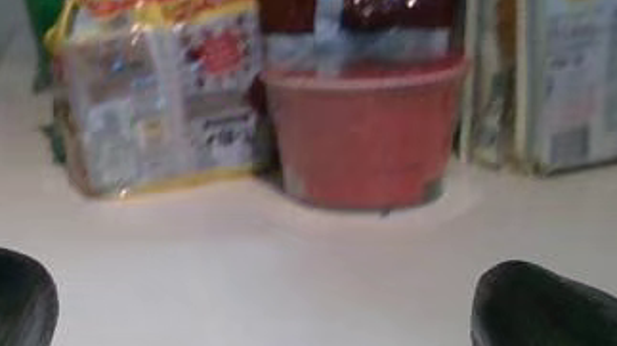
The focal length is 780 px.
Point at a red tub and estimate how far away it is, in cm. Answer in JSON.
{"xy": [363, 132], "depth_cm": 45.0}
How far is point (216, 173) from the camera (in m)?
0.554
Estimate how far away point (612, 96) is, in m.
0.491
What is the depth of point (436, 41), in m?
0.535
